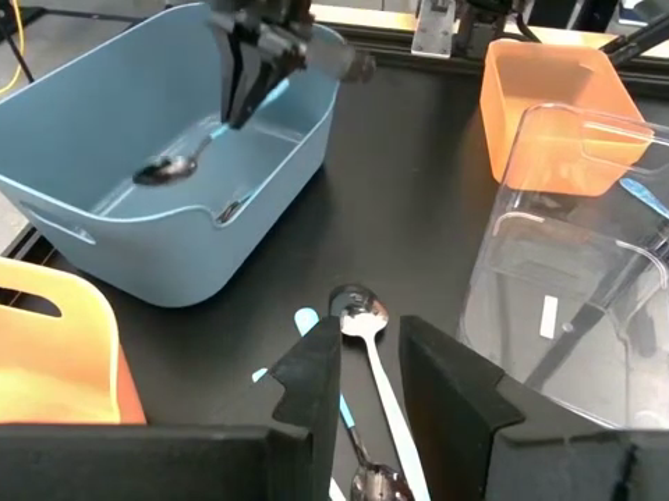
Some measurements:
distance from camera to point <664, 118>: 54.8 centimetres
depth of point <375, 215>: 43.0 centimetres
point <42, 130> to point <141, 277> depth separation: 4.6 centimetres
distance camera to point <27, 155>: 33.8 centimetres
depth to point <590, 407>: 31.1 centimetres
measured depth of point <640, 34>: 55.0 centimetres
